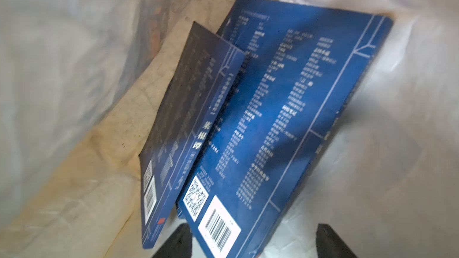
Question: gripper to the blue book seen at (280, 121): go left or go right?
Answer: Right.

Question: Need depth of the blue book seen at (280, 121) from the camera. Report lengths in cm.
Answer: Approx. 14.8 cm.

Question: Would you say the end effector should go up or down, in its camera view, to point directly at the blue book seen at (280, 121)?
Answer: Up.

